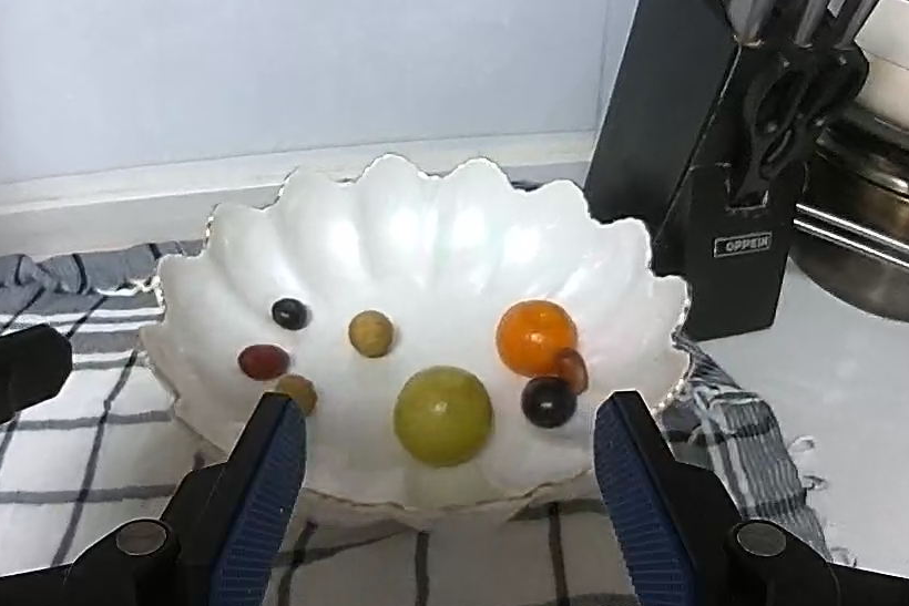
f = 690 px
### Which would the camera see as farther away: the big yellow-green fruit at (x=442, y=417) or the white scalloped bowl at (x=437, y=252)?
the white scalloped bowl

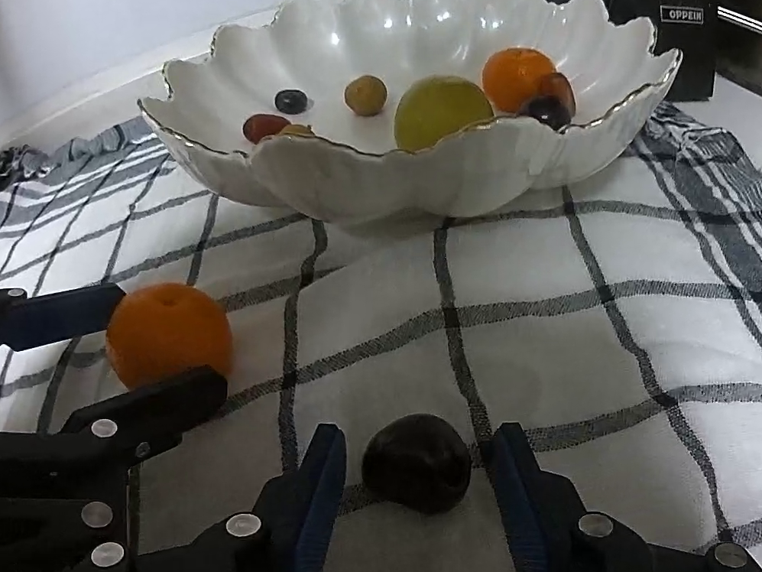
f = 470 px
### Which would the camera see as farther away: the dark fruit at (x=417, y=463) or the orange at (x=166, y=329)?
the orange

